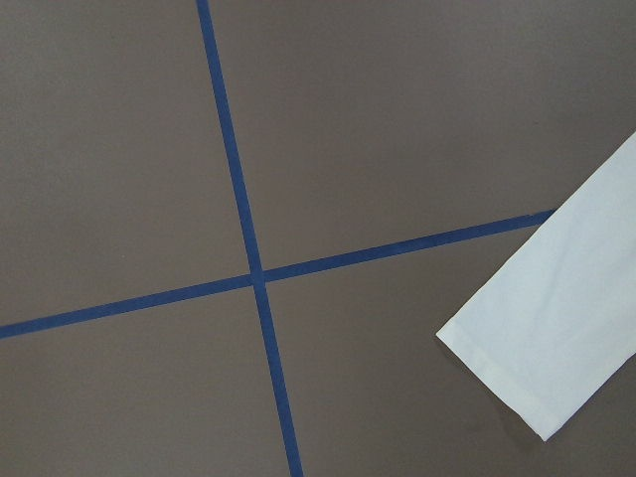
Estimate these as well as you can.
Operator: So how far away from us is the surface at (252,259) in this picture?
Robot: 38.6 centimeters
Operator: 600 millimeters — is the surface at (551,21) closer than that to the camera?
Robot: yes
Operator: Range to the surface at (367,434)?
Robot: 37.6 centimeters
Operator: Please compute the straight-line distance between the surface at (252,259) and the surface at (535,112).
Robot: 27.0 centimeters
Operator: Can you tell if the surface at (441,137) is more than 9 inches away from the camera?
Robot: yes
